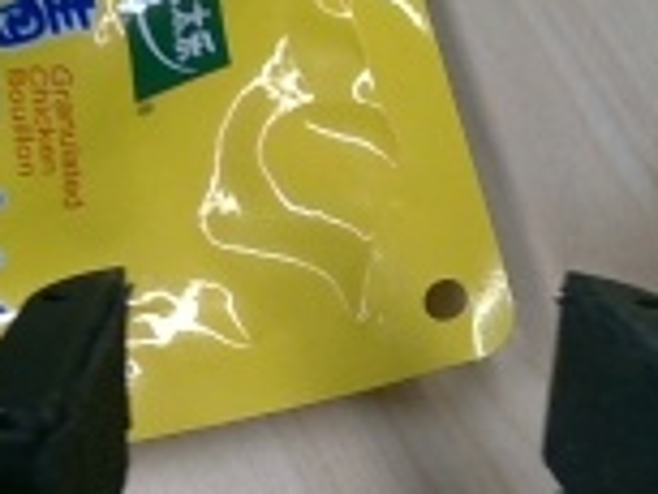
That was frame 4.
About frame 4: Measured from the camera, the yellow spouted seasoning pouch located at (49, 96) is 6.7 in away.
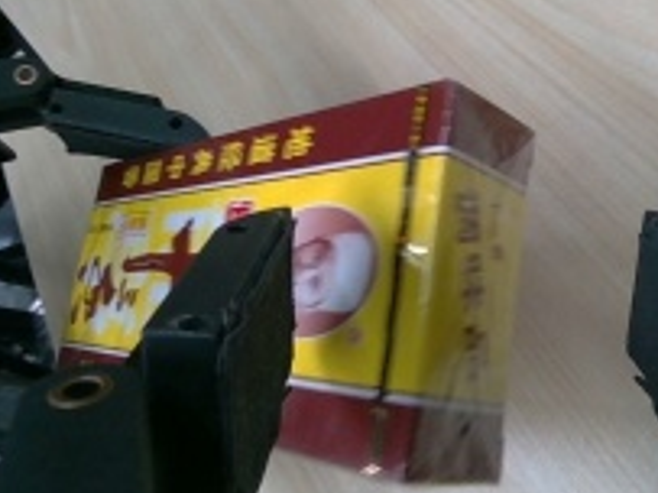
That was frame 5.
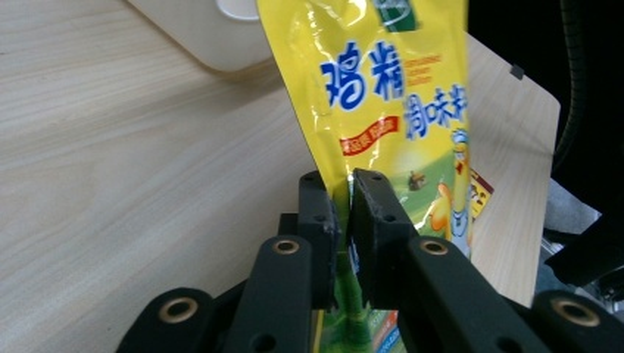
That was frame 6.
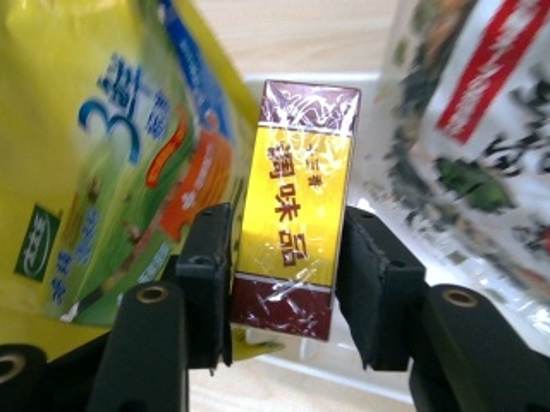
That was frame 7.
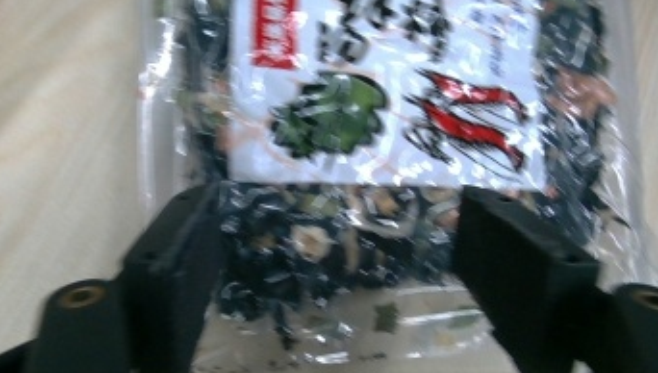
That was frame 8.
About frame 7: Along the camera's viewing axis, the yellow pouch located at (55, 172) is 3.5 in out.
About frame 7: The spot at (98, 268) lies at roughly 4.0 in from the camera.
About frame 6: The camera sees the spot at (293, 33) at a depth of 3.7 in.
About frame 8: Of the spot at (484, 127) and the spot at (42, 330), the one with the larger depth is the spot at (484, 127).
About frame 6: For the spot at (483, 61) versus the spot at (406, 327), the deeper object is the spot at (483, 61).
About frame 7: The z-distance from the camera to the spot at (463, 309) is 2.6 in.
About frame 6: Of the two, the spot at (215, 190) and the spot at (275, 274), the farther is the spot at (215, 190).
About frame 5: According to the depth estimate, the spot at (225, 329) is 2.7 in from the camera.
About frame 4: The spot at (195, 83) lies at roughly 6.6 in from the camera.
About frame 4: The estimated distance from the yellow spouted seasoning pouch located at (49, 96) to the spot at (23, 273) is 1.4 in.
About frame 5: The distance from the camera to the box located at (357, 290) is 4.2 in.
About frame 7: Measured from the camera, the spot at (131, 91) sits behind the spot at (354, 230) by 0.9 in.
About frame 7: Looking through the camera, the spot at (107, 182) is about 4.2 in away.
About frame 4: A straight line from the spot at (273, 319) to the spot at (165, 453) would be 1.4 in long.
